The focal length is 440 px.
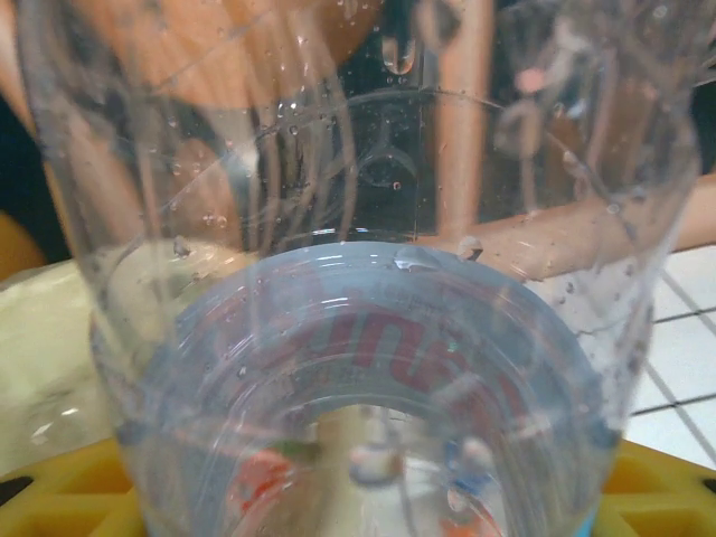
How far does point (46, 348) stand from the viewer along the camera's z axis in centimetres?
28.8

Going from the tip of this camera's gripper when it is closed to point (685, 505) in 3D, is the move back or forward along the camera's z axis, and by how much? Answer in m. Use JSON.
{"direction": "back", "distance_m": 0.036}

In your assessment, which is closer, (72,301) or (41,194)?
(72,301)

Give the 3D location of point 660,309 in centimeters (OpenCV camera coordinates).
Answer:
(37.8, 4.8, 54.3)

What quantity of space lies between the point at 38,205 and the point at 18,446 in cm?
22.4

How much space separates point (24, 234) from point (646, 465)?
1.700 feet

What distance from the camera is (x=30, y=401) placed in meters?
0.29

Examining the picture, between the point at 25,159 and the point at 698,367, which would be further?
the point at 698,367

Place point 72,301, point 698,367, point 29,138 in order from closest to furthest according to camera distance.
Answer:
point 72,301
point 29,138
point 698,367

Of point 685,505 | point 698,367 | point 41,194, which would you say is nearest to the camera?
point 685,505

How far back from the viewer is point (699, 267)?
579mm

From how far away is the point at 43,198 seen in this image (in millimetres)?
405

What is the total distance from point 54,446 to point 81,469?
30.6 centimetres

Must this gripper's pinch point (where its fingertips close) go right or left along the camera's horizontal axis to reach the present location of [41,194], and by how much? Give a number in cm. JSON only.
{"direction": "left", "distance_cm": 29.0}

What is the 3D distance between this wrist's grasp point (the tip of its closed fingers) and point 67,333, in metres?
0.28

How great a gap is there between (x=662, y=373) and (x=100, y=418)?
1.816 feet

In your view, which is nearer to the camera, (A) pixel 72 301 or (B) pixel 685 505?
(B) pixel 685 505

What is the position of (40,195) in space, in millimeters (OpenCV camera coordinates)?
(-289, -70, 402)

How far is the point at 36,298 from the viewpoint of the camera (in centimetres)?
27.0

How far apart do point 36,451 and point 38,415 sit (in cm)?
2.4

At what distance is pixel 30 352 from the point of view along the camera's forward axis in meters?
0.28

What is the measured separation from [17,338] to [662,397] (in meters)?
0.58

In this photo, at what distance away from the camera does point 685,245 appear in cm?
60.8

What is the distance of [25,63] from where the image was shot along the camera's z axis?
0.33 metres

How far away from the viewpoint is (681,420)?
0.45m

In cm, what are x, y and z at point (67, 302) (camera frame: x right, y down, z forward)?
(-18.4, 2.0, 28.0)

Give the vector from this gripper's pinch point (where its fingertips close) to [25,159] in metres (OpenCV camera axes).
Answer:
(-0.287, -0.130, 0.284)
